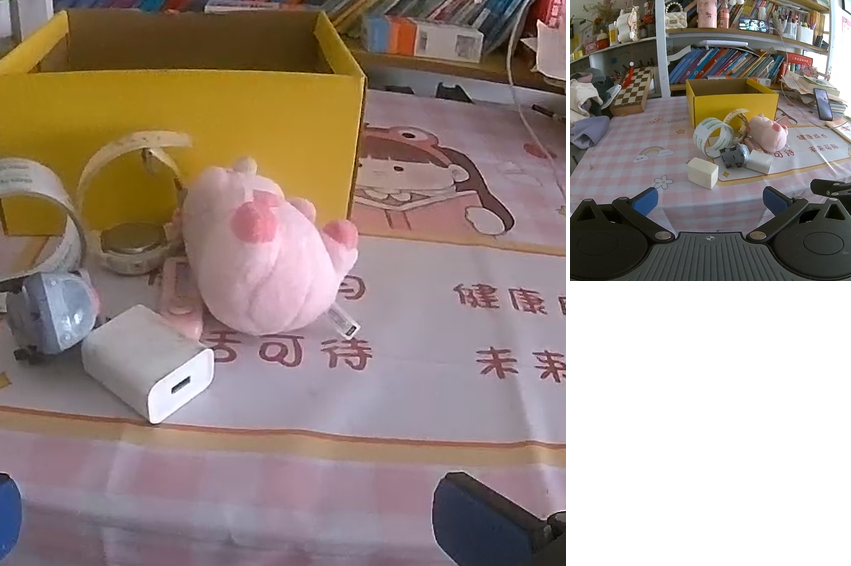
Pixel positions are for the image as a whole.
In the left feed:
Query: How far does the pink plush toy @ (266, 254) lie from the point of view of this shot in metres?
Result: 0.308 m, roughly.
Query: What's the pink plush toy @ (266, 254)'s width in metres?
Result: Something like 0.101 m.
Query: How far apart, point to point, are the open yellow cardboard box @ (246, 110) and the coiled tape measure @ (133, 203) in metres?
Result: Just about 0.097 m.
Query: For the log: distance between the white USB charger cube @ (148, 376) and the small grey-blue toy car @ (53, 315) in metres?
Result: The distance is about 0.053 m.
